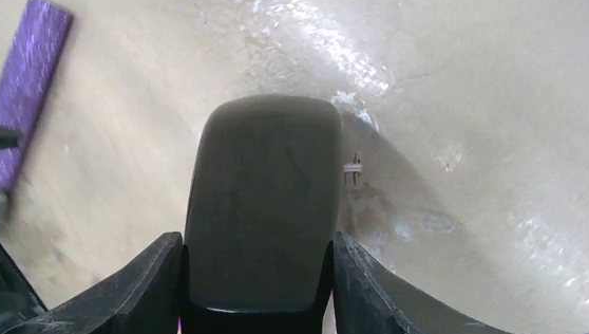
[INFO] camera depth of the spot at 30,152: 441 millimeters
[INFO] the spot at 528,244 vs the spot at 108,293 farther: the spot at 528,244
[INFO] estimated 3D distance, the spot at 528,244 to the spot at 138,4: 346 millimeters
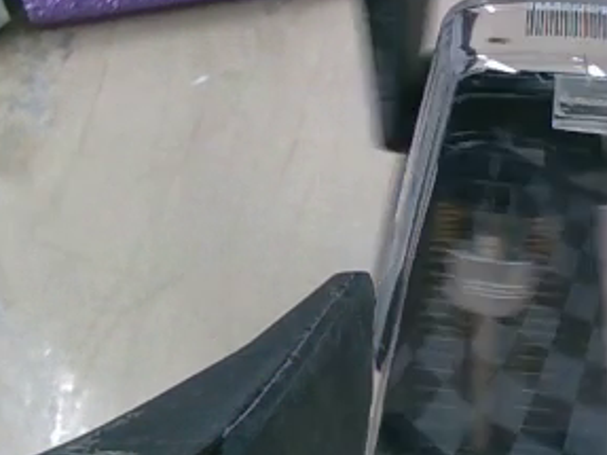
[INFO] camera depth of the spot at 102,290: 400 millimeters
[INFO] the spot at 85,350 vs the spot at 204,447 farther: the spot at 85,350
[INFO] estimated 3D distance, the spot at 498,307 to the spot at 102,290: 291 millimeters
